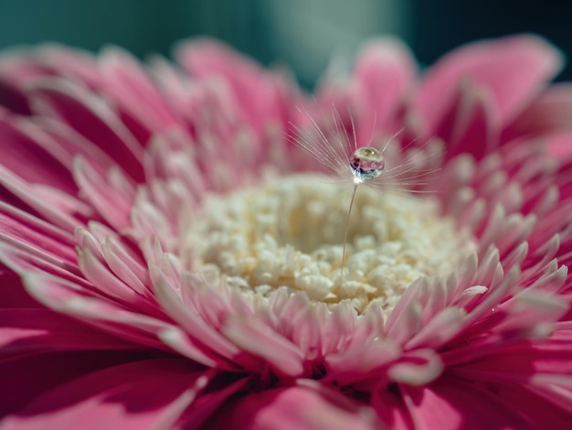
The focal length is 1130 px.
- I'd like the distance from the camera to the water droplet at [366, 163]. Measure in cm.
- 8.0 cm or so.
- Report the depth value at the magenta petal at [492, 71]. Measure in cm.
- 11.3 cm.
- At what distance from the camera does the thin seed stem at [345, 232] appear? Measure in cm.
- The thin seed stem at [345, 232] sits about 8.4 cm away.
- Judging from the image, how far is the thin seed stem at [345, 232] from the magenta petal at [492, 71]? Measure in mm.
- Around 37 mm.
